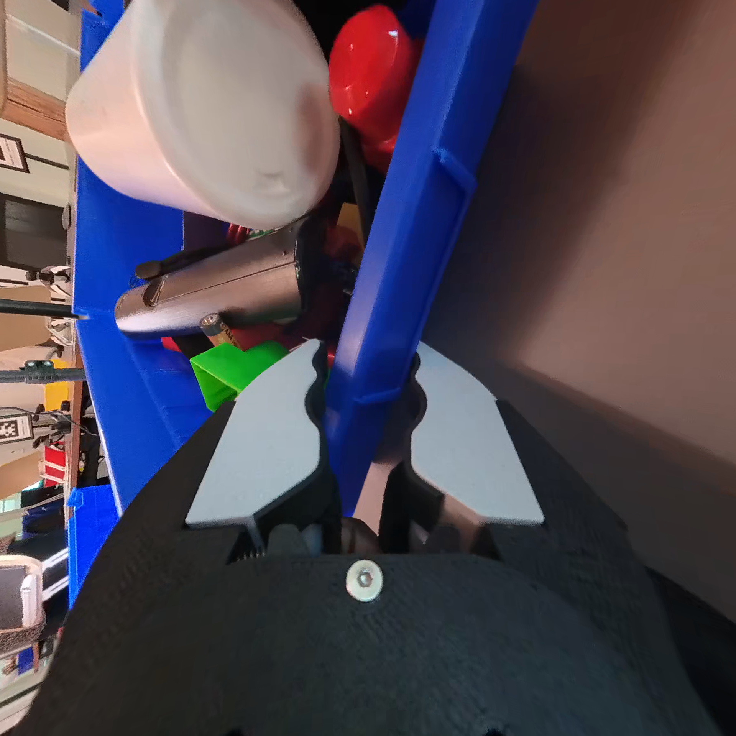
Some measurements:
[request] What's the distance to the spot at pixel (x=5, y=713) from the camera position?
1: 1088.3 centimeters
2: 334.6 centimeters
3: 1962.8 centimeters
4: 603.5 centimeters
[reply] 2
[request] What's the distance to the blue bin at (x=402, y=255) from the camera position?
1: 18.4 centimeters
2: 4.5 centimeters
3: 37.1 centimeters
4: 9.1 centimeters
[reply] 4
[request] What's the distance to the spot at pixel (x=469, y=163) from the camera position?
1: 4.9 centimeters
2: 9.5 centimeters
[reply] 2
